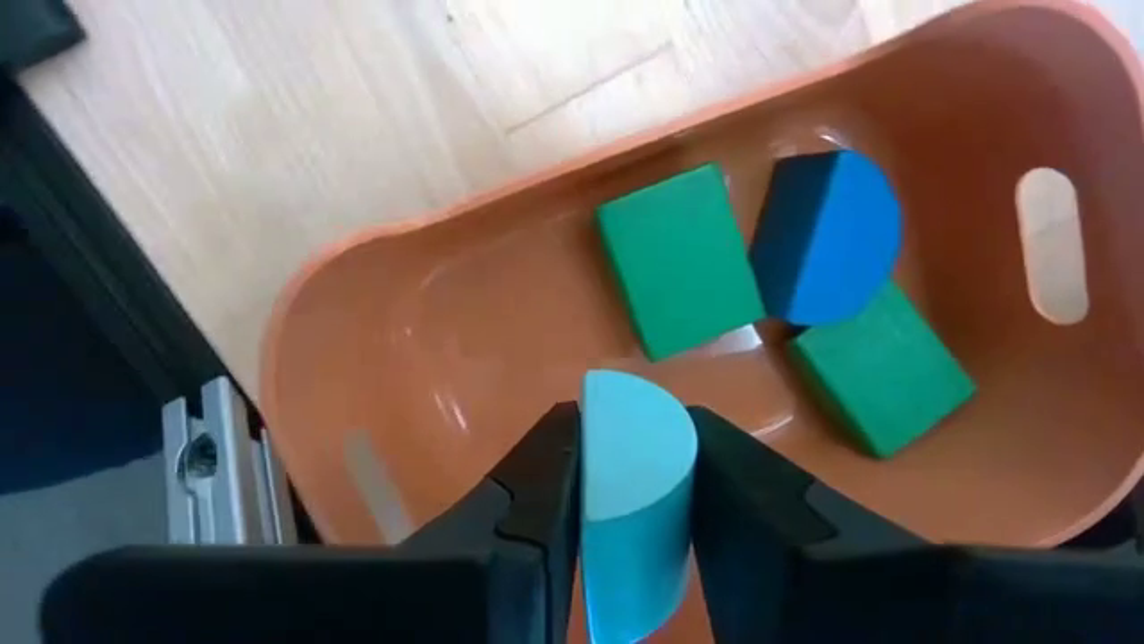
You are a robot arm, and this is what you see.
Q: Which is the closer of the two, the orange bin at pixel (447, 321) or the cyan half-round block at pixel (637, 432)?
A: cyan half-round block
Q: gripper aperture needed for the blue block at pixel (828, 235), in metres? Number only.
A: 0.033
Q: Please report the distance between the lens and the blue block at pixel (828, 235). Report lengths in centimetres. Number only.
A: 12.6
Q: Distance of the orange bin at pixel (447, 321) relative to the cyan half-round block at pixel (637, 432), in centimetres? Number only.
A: 7.6
